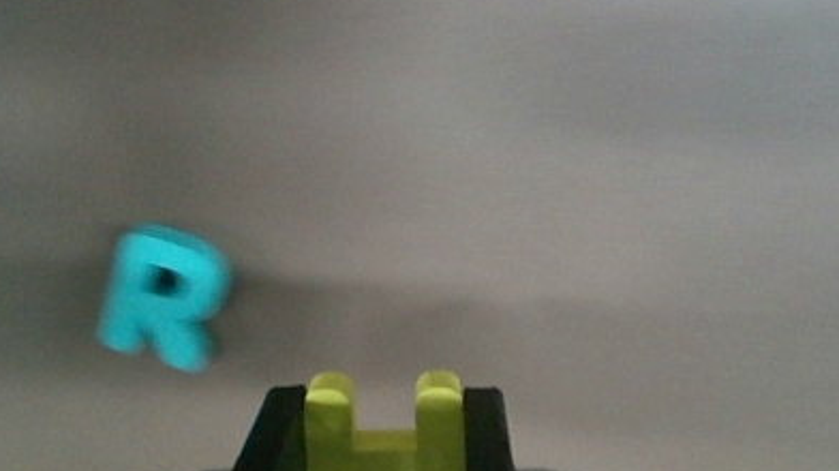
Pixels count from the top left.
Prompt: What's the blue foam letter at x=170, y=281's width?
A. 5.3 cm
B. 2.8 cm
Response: B. 2.8 cm

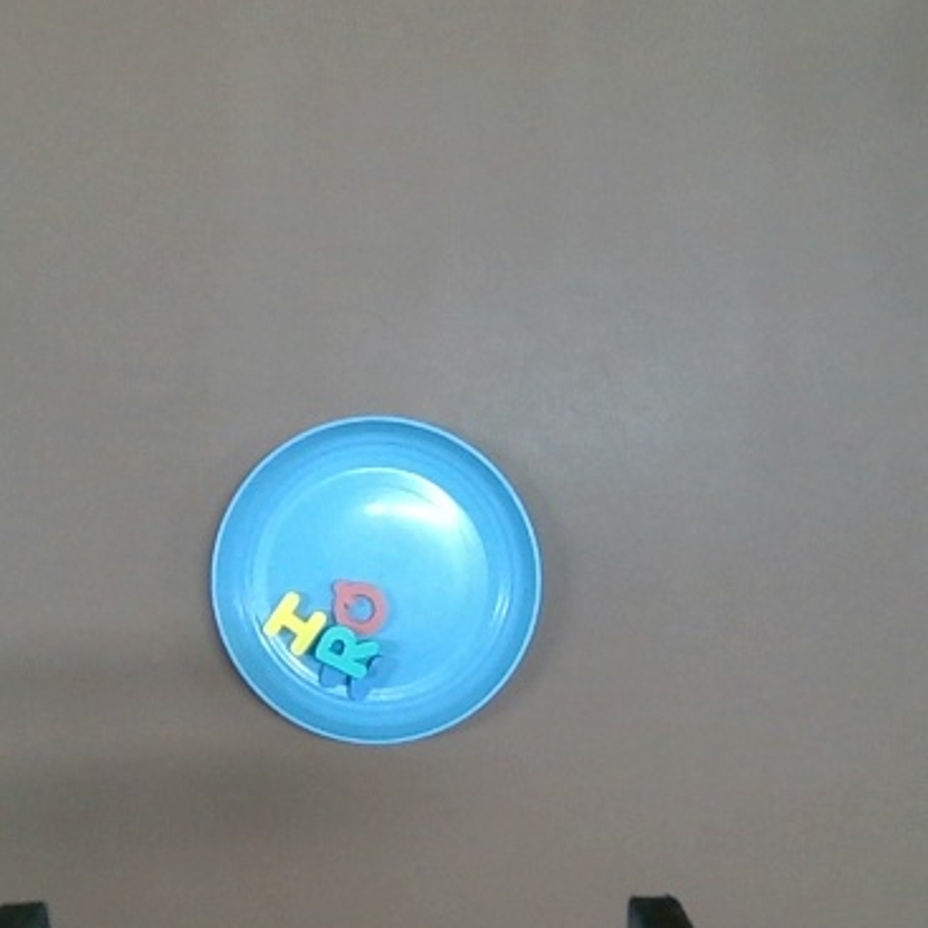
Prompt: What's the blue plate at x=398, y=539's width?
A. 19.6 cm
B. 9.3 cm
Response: A. 19.6 cm

